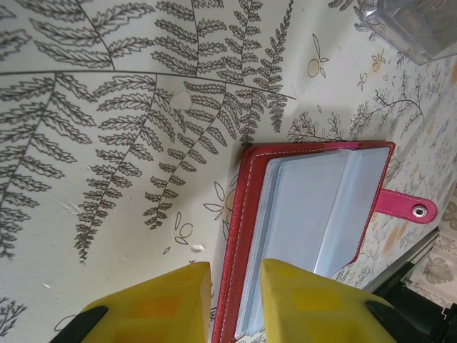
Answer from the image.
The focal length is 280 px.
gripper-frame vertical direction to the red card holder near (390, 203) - In the end effector's frame, the vertical direction toward the red card holder near (390, 203) is down.
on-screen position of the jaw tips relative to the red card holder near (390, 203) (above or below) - Below.
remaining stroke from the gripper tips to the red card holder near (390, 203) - 5 inches.
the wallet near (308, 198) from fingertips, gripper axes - Right by 1 inch, up by 0 inches, forward by 2 inches.
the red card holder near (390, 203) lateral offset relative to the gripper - Right by 5 inches.
